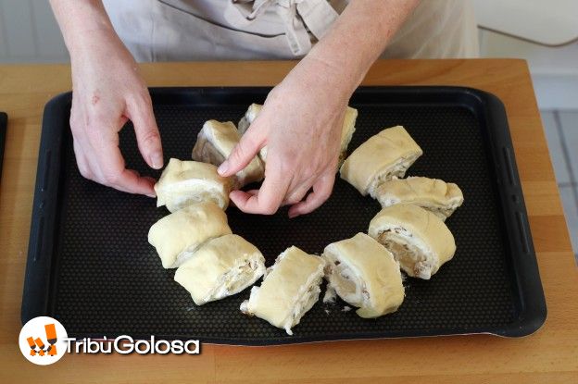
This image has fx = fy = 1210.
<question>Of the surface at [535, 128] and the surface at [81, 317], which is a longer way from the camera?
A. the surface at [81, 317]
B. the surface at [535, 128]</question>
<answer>B.</answer>
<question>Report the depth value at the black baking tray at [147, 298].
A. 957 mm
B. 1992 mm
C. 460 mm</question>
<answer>A.</answer>
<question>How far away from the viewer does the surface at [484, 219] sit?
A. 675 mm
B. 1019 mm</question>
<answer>B.</answer>
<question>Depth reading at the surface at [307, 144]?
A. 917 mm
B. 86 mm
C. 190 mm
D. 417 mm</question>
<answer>A.</answer>
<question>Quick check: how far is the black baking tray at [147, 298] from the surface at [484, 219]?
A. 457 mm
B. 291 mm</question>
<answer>B.</answer>
